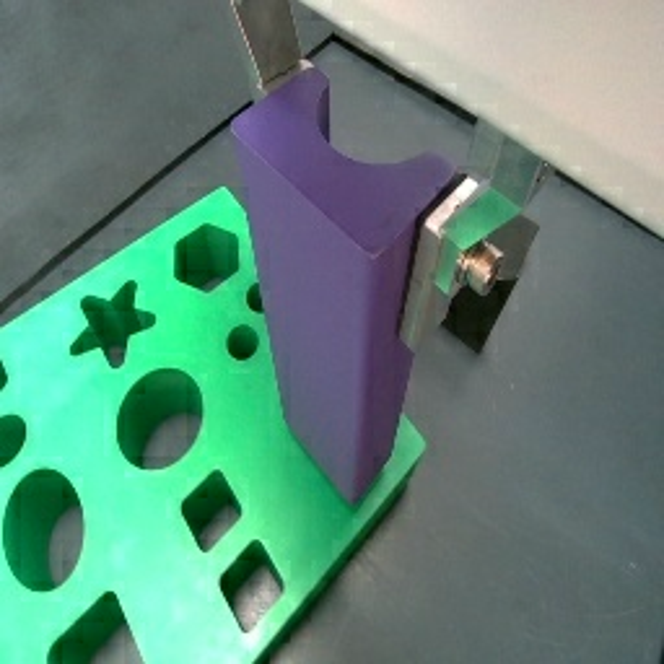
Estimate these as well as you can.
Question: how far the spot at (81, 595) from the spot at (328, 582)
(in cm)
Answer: 13.5

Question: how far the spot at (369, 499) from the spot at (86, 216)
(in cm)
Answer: 31.6

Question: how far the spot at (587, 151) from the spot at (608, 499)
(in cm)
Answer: 31.3

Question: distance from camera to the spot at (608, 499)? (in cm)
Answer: 29.7

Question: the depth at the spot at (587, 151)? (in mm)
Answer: 61

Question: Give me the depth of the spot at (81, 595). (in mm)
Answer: 208

